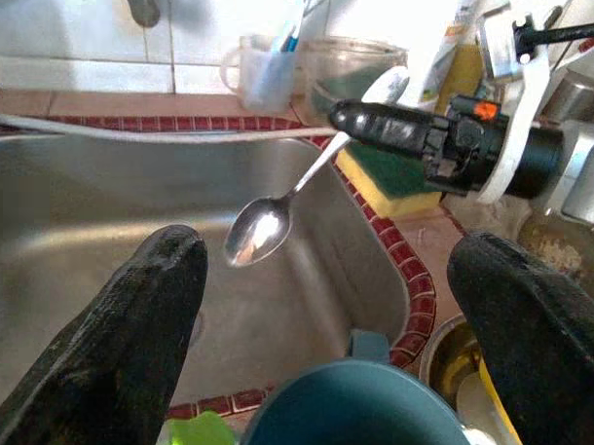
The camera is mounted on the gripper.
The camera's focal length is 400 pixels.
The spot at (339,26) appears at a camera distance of 50.5 centimetres.
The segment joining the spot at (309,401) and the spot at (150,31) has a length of 44.4 centimetres.
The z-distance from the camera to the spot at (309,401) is 15.3 centimetres.
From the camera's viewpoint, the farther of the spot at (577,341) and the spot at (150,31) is the spot at (150,31).
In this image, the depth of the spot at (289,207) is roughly 30.9 centimetres.
